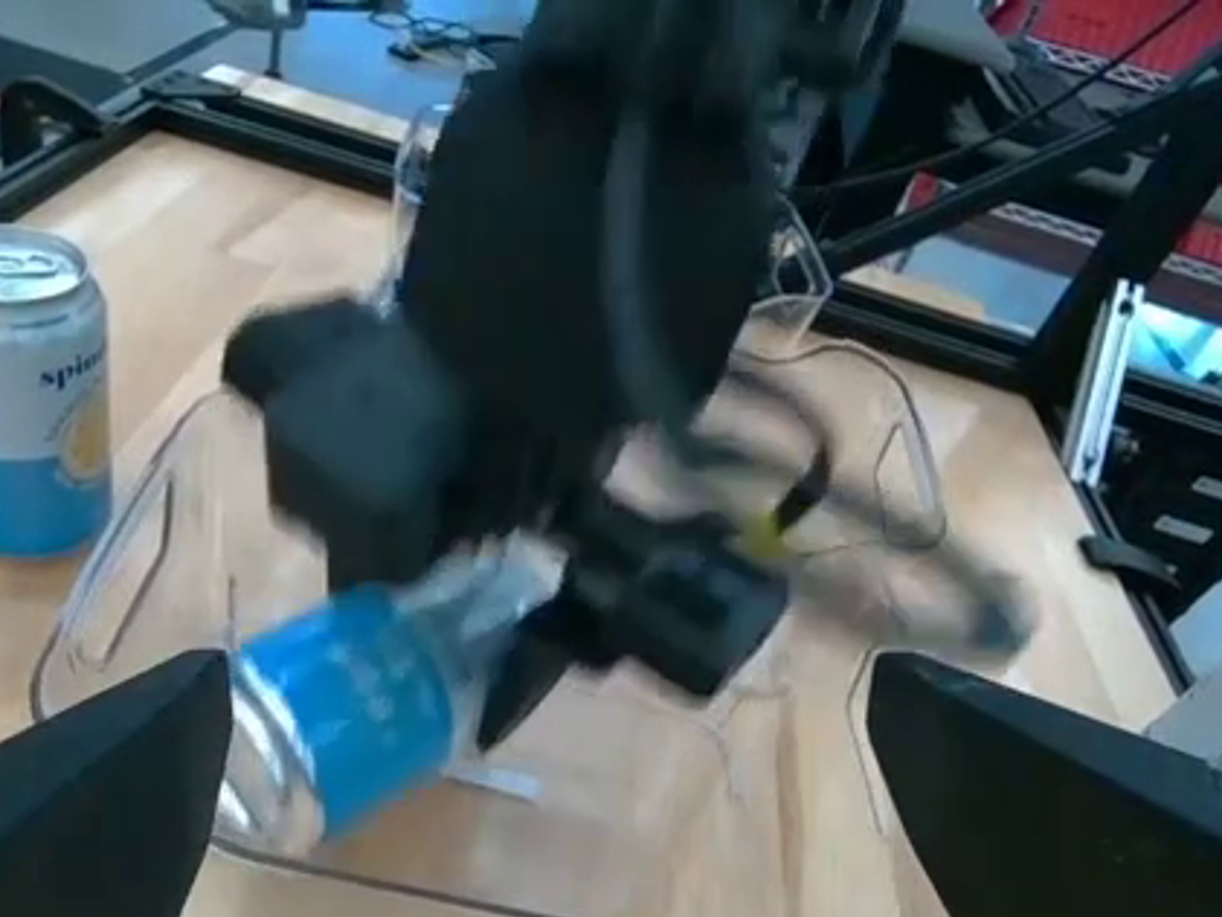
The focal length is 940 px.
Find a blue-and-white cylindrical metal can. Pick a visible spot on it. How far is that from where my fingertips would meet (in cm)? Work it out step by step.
Where the fingertips would meet: at (568, 694), depth ≈ 11.0 cm
Blue-and-white cylindrical metal can: at (4, 291), depth ≈ 32.6 cm
Forward = object depth - fingertip depth = 32.6 - 11.0 = 21.6 cm
Right of the fingertips ≈ -17.6 cm
Down from the fingertips ≈ -10.2 cm
Total distance = √(forward² + right² + down²) = √(21.6² + (-17.6)² + (-10.2)²) = 29.7 cm
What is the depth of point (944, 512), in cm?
59.6
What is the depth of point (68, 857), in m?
0.072
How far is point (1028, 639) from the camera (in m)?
0.511
